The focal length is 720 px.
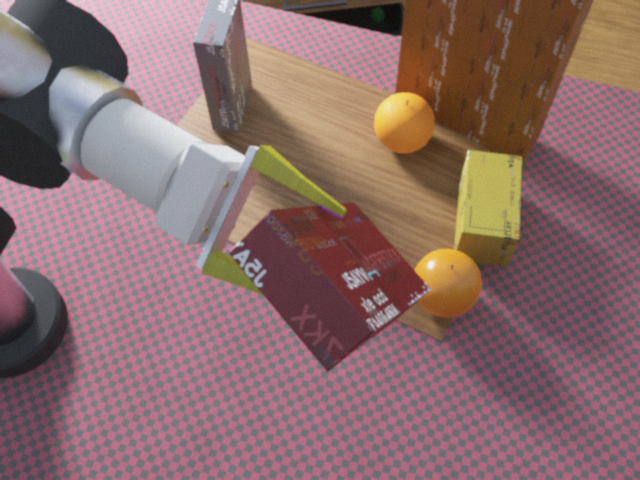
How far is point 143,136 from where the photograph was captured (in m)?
0.49

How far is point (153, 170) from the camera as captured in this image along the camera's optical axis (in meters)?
0.48

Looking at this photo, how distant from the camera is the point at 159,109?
3.353 feet

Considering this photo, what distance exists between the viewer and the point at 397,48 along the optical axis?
1.07 meters

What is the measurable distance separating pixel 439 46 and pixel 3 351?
2.058 feet

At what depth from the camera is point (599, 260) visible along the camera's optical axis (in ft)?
2.92

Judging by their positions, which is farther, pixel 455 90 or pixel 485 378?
pixel 455 90

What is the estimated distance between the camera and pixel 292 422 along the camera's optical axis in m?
0.79

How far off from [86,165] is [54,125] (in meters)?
0.03

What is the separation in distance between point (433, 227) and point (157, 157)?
50.5 centimetres

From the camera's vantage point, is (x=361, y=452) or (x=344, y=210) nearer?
(x=344, y=210)

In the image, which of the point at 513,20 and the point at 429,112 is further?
the point at 429,112

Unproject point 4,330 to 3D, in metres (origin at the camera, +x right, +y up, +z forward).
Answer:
(-0.345, -0.099, 0.785)

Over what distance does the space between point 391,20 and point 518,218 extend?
124.5 cm

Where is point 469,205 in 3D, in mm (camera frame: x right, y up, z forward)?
(177, 41, 850)

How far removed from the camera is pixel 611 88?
1.03m

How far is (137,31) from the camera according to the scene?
1.10m
